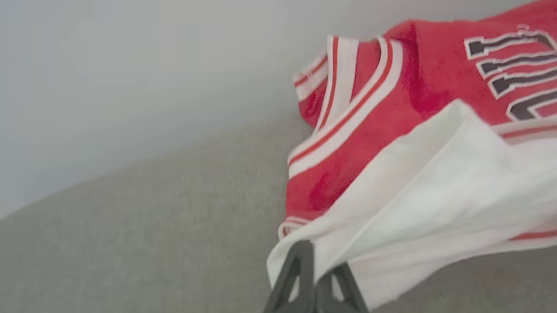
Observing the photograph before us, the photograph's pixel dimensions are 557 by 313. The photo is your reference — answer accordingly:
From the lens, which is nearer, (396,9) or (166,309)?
(166,309)

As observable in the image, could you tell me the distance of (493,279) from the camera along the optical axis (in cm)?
15.3

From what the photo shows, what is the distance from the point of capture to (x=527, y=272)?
0.491 feet

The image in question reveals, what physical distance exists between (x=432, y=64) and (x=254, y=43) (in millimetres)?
201

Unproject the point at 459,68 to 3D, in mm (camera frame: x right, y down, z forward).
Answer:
(97, -47, 195)

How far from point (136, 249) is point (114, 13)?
0.671 ft

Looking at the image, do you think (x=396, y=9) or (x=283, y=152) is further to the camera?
(x=396, y=9)

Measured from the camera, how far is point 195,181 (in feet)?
0.812

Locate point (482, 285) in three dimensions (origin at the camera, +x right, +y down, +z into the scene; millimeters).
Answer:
(90, 57, 153)

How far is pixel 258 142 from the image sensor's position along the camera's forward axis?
0.825 feet

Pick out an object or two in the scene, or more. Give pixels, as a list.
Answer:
- bunched white sleeve (470, 192)

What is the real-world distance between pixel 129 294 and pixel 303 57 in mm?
262

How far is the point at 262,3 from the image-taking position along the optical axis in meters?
0.334

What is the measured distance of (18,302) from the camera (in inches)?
9.54

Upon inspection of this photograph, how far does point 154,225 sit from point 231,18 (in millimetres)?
195

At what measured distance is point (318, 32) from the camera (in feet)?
1.173

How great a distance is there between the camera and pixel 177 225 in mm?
231
